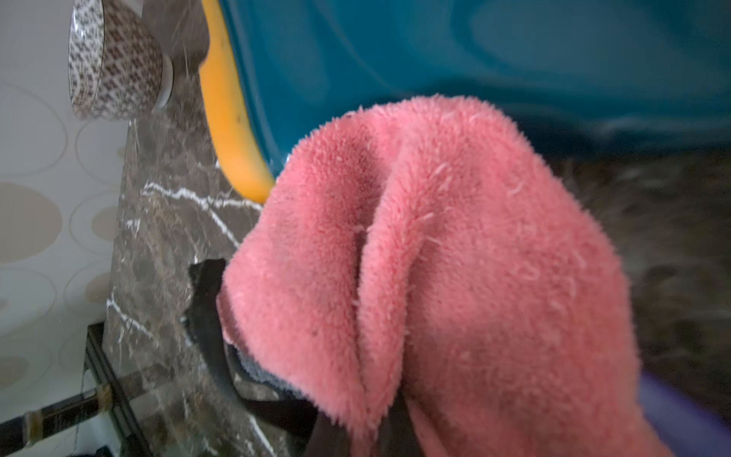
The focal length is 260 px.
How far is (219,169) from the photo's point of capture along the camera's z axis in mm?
231

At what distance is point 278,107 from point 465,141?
7.9cm

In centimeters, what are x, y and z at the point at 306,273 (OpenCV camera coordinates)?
(-1.8, 1.3, 7.9)

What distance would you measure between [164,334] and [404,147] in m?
0.35

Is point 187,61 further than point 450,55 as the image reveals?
Yes

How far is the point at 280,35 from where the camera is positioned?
0.11 meters

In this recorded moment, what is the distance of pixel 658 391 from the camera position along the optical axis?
0.296 ft

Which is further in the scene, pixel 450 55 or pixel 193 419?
pixel 193 419

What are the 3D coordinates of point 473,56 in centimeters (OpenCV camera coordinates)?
(3.7, -5.3, 8.5)

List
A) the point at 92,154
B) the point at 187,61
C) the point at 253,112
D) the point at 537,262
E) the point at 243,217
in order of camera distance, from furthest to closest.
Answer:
the point at 92,154, the point at 187,61, the point at 243,217, the point at 253,112, the point at 537,262

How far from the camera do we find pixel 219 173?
0.23 m

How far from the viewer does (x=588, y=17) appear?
0.07m

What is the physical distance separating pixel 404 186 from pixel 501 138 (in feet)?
0.10

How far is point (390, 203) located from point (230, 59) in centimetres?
10.1

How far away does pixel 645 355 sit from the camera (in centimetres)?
9.2

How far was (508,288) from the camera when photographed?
0.240 feet

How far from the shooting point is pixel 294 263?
8.1cm
